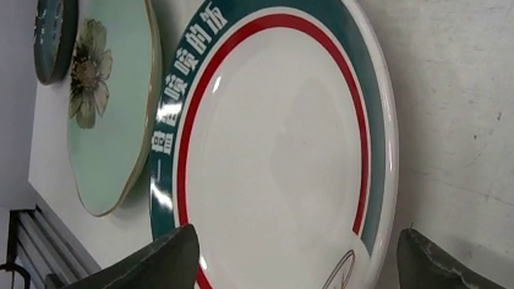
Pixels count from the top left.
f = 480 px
<question>tcp to the plate seen at column 274, row 141 along the approach axis, how far
In inches, please. Number only.</question>
<answer>3.6</answer>
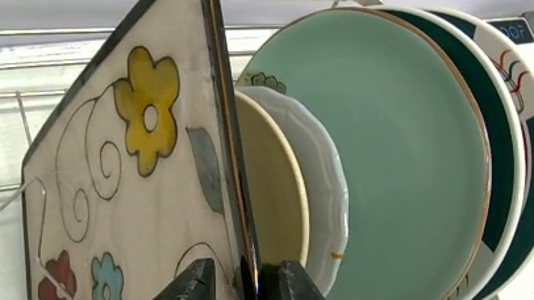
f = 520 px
<question>tcp to the green plate seen at column 397, row 109 along the approach axis, how far
In inches, please. Number only.</question>
<answer>5.6</answer>
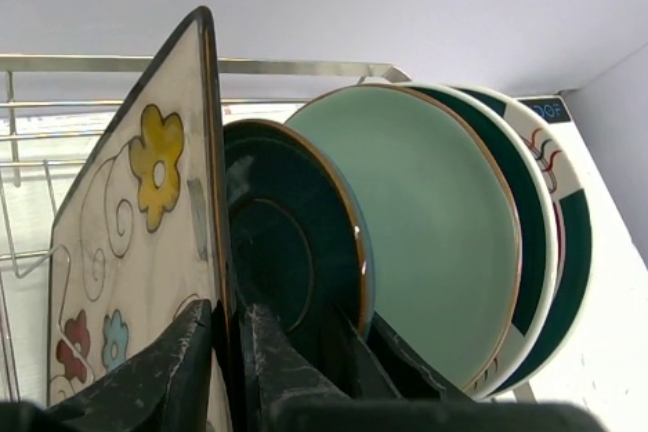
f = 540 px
<question>tcp to the green plate seen at column 429, row 185 along the approach axis, how far
In inches, please. Number only.</question>
<answer>5.1</answer>
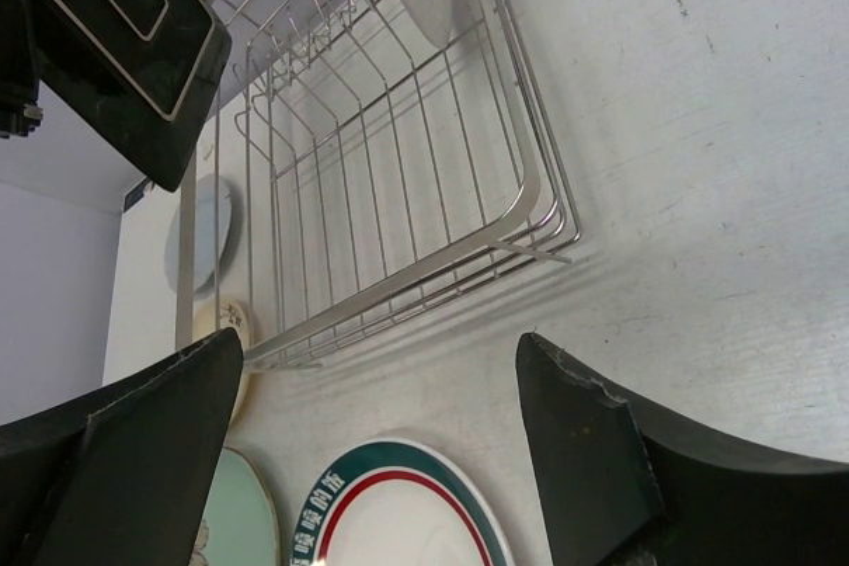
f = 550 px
<question>tcp to the plate seen at column 397, row 535 along the approach axis, how far
In inches, please. Number only.</question>
<answer>0.9</answer>
